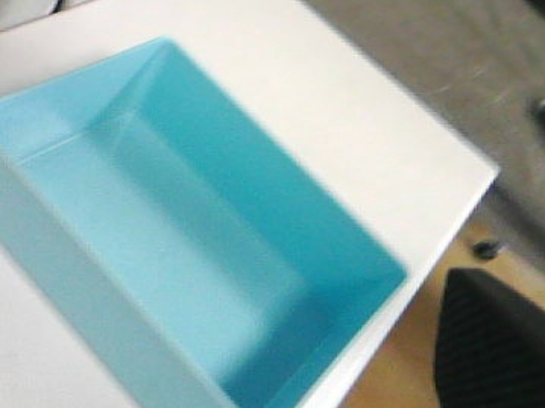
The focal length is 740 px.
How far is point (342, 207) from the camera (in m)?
0.663
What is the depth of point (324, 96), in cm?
93.1
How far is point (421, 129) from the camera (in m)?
0.983
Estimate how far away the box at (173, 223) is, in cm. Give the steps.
Real span ≈ 24.3 cm
Opposite edges: (72, 325), (264, 133)
Span in pixels = sqrt((264 - 72)^2 + (325 - 133)^2) = 272 px
Distance = focal length * real span / span in pixels = 740 * 24.3 / 272 = 66.1 cm
